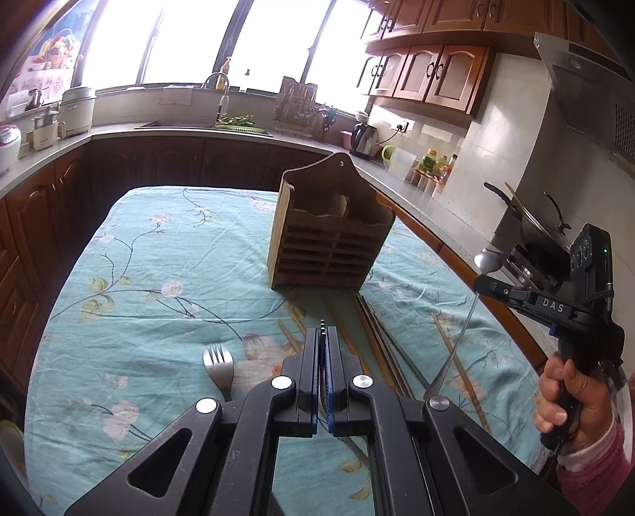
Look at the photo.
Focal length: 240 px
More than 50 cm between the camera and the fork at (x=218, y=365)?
No
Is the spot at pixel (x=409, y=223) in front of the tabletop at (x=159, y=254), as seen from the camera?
No
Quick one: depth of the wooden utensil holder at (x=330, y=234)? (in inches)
12.0 in
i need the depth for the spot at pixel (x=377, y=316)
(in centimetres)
35.0 cm
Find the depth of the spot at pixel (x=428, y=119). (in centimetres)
128.1 cm
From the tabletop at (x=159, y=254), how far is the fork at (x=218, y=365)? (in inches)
8.3 in
